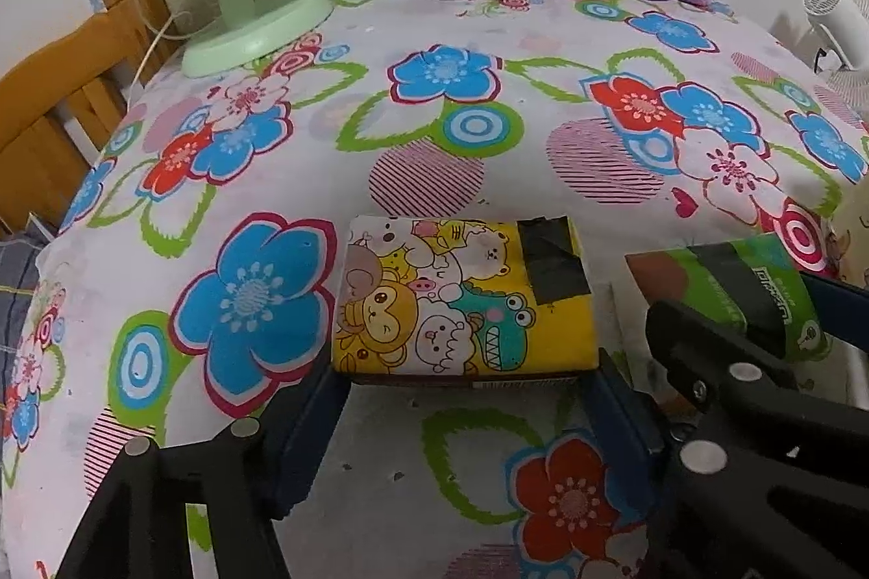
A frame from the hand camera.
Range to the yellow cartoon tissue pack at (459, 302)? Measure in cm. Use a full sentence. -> In this image, the depth of the yellow cartoon tissue pack at (459, 302) is roughly 10.9 centimeters.
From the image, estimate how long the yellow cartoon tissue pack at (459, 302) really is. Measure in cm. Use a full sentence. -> At its longest, the yellow cartoon tissue pack at (459, 302) measures roughly 7.2 centimeters.
